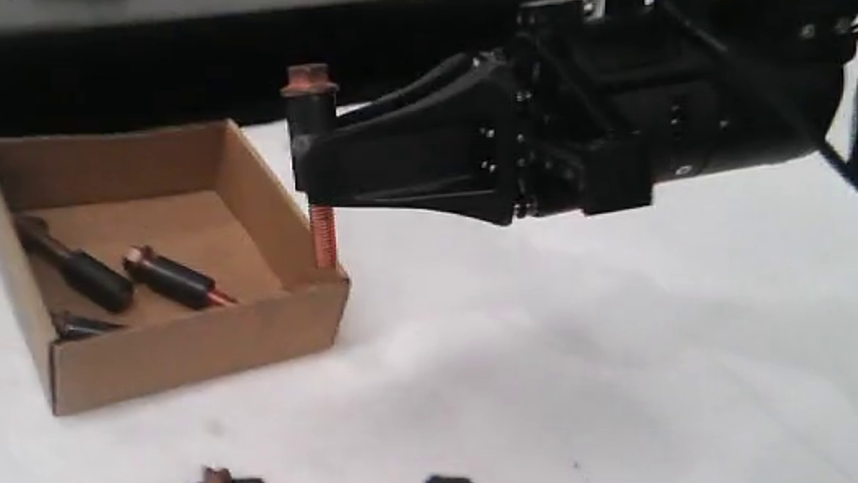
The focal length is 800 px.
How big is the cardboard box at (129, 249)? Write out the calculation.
Real span ~ 15.2 cm
Edges: (4, 281), (297, 207)
Span in pixels = sqrt((297 - 4)**2 + (281 - 207)**2) = 302 px
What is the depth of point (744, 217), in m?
0.643
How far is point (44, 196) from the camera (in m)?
0.453
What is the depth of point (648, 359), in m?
0.490
